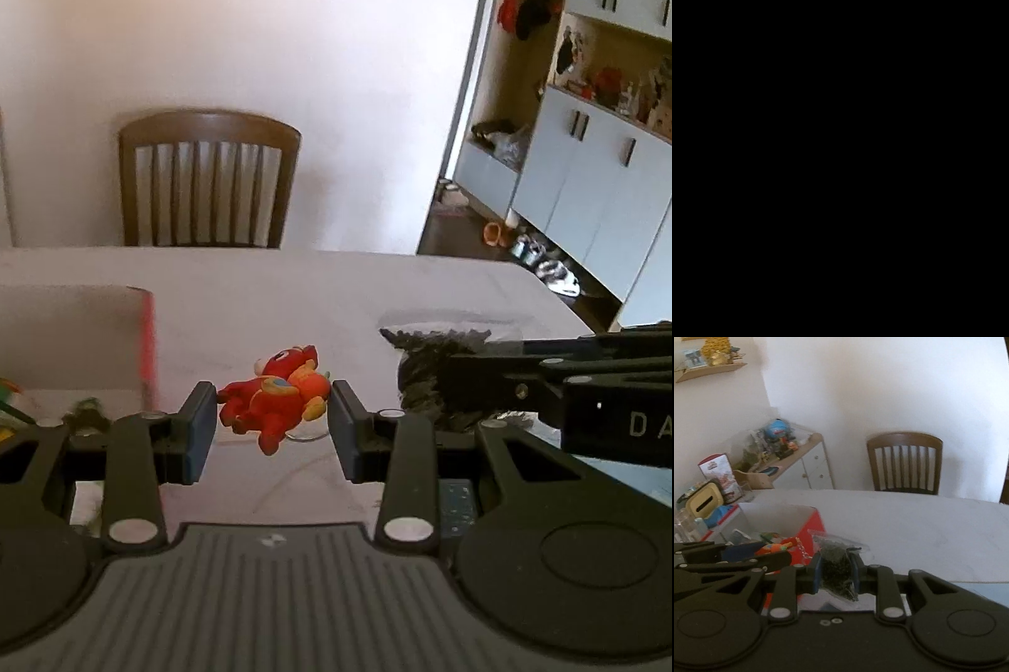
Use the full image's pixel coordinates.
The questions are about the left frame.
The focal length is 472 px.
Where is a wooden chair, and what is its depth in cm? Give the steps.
Pixel: (208, 176)
Opposite edges: (119, 176), (293, 180)
Size in the image = √((293 − 119)² + (180 − 176)²) = 174 px
Real size ≈ 43.3 cm
Depth = focal length × real size ÷ size in the image = 472 × 43.3 ÷ 174 = 117.5 cm
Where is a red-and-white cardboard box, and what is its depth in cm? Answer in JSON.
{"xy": [149, 340], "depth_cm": 30.2}
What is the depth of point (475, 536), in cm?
5.5
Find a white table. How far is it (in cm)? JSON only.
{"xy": [340, 294], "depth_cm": 56.4}
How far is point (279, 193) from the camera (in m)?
1.201
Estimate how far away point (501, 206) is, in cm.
262.8
